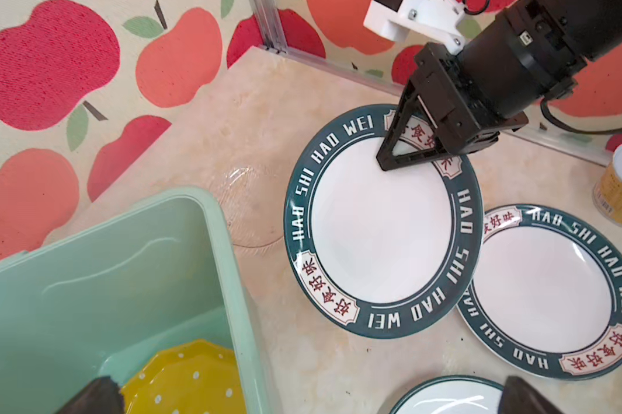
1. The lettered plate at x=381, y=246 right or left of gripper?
right
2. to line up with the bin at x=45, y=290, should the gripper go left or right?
left
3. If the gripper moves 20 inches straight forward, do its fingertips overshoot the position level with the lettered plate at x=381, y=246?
yes
